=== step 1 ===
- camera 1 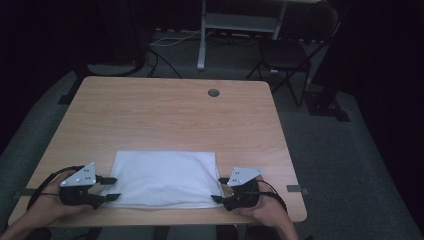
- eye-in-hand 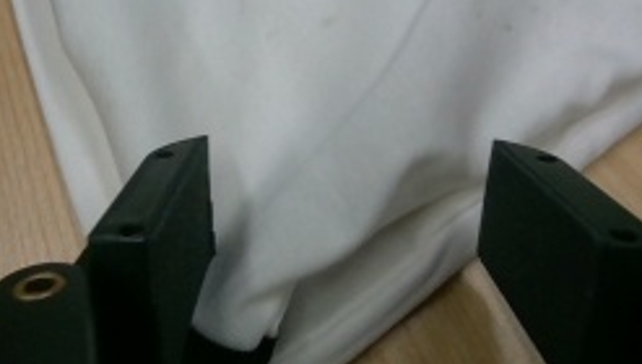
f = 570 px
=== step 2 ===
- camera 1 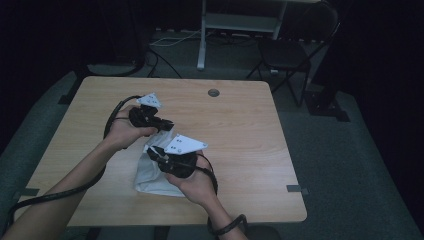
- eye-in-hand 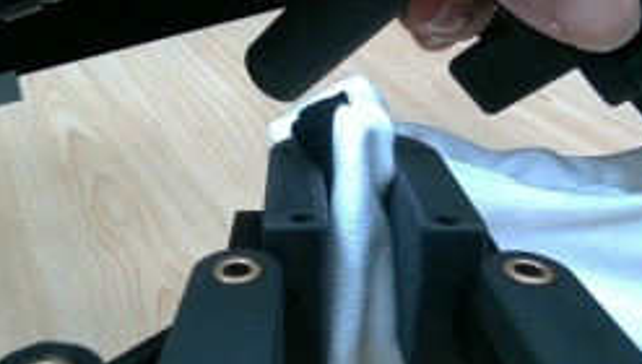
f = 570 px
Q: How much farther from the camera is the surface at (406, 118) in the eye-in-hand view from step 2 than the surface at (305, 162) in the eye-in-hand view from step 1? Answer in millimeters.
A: 270
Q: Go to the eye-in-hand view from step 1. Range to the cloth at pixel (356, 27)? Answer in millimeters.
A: 125
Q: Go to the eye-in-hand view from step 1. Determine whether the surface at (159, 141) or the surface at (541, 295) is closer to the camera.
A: surface at (541, 295)
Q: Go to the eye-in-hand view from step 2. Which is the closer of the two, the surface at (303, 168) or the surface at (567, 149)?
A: surface at (303, 168)
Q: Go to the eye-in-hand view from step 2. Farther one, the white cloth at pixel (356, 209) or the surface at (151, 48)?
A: surface at (151, 48)
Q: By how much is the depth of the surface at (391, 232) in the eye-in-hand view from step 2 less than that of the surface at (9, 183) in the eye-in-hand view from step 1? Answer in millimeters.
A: 29
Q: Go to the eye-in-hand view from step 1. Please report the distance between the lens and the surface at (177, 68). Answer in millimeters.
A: 109
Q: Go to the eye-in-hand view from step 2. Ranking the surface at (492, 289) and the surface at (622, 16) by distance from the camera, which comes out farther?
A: surface at (622, 16)
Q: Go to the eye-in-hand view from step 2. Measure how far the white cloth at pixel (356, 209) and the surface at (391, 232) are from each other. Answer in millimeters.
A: 7
